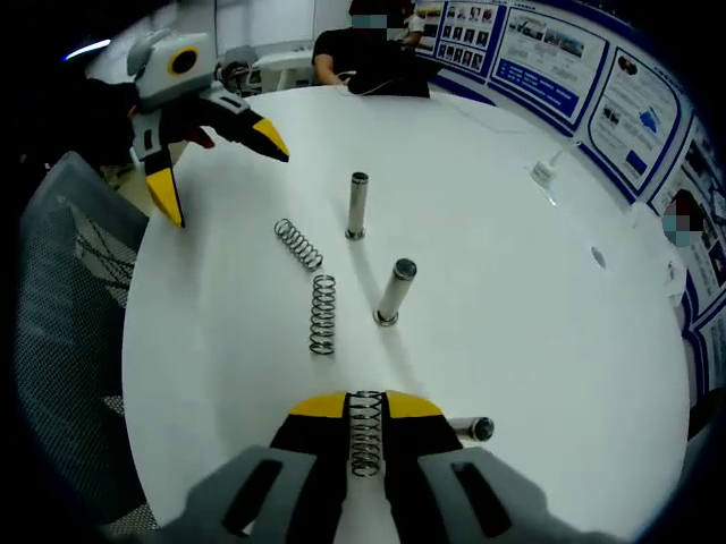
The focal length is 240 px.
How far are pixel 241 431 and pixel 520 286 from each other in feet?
0.812

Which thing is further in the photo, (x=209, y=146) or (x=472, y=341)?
(x=209, y=146)

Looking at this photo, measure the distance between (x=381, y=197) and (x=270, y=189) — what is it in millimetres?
115

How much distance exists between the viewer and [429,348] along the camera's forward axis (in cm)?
15.2

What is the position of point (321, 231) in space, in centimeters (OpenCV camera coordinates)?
(-3.8, -4.1, 19.5)

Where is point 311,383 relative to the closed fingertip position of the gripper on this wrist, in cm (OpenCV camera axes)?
(-3.8, 0.1, 0.7)

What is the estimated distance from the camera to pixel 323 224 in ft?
0.655

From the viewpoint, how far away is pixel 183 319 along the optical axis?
0.140m

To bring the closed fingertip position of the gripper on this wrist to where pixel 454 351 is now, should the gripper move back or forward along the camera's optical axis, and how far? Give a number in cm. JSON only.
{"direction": "forward", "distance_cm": 2.6}

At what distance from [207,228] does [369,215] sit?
0.156 meters

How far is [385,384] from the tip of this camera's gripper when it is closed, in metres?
0.013

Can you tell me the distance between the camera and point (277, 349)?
0.140 metres

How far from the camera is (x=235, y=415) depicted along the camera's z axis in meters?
0.113

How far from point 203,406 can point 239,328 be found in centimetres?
6.2

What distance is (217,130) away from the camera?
0.163m

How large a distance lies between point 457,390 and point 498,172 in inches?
12.65

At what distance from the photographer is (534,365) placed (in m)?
0.149

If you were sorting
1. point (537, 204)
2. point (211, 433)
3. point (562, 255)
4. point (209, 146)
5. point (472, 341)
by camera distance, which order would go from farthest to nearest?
point (537, 204) → point (562, 255) → point (209, 146) → point (472, 341) → point (211, 433)

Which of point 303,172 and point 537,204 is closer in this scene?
point 303,172

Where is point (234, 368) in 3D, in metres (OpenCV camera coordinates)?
(-0.085, 0.057, 0.129)

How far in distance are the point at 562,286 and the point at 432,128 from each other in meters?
0.336

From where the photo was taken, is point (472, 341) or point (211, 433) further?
point (472, 341)

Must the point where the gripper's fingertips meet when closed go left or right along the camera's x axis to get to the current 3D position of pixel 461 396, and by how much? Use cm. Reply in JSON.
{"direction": "right", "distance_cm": 5.8}

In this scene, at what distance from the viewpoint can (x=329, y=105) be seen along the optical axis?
0.380 metres

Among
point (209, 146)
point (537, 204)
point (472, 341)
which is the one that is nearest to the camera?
point (472, 341)

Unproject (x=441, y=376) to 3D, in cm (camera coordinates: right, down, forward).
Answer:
(4.9, 6.3, 14.2)

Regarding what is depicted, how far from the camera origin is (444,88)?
2416mm
